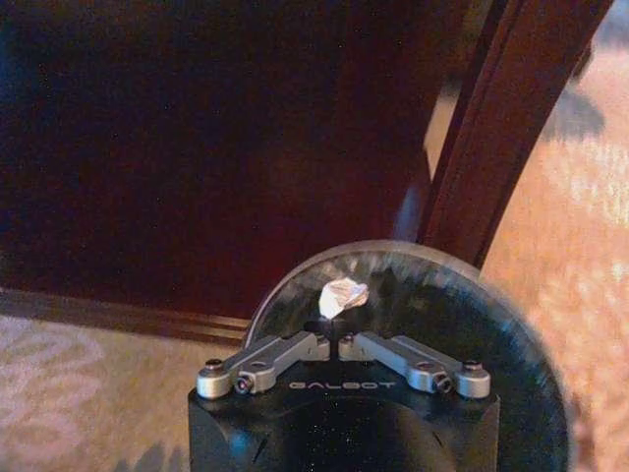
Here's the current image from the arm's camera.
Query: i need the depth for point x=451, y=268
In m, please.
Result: 0.324 meters
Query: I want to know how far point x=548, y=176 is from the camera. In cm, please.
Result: 90.0 centimeters
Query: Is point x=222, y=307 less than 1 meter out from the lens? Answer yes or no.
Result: yes
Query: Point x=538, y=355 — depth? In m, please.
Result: 0.291 meters
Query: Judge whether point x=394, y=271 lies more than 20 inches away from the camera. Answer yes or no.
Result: no
